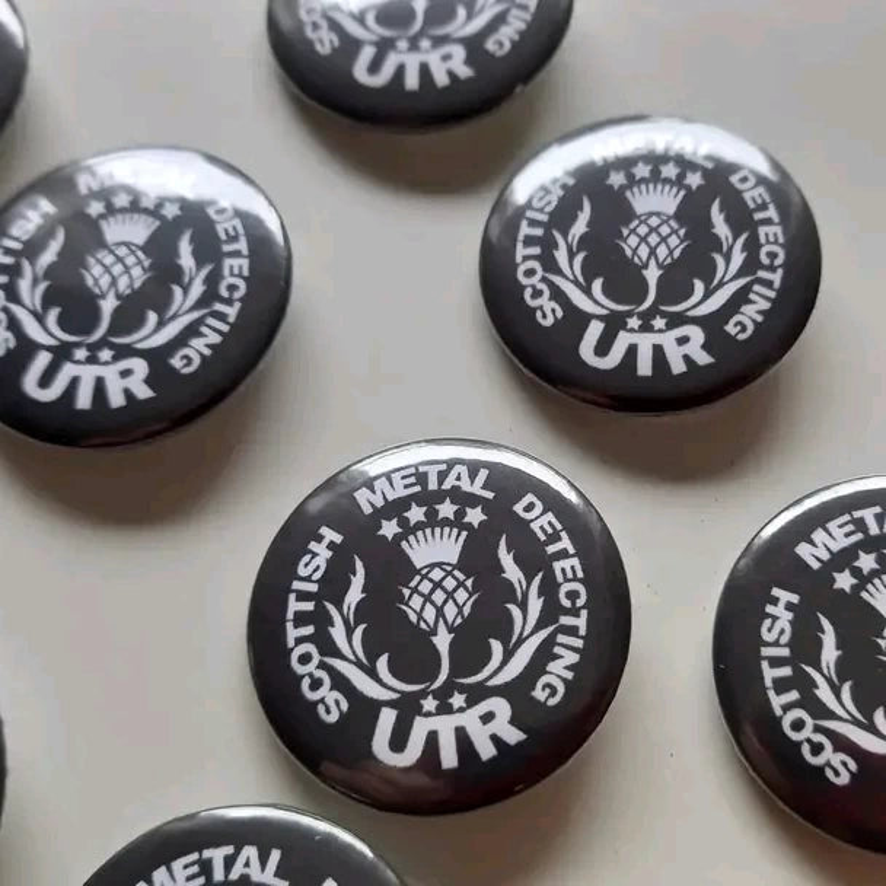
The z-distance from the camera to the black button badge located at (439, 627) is 12 cm.
